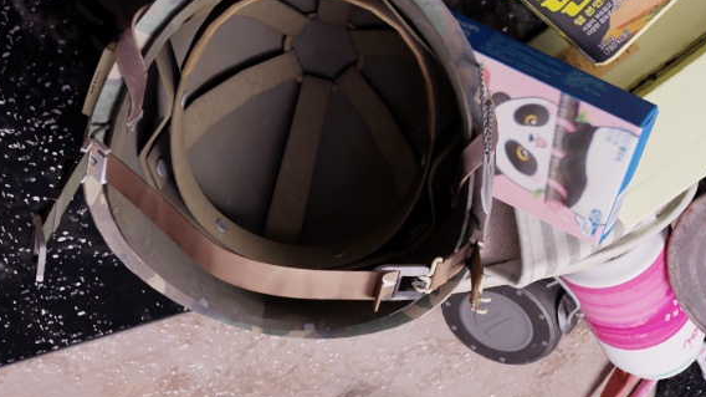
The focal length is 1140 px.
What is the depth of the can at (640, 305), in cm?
85.6
